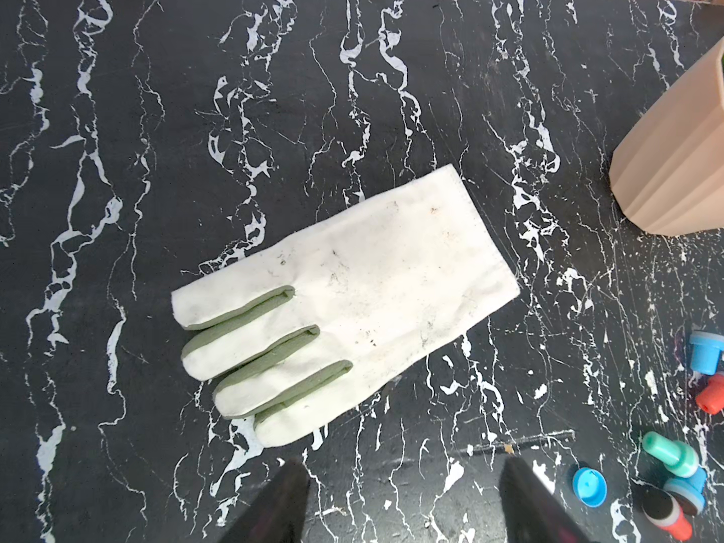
Moving sideways, through which edge could the potted plant leave the frame only after the longer trip: right or left? Left
To touch the white glove and then the potted plant, should the gripper travel to the right or left? Right
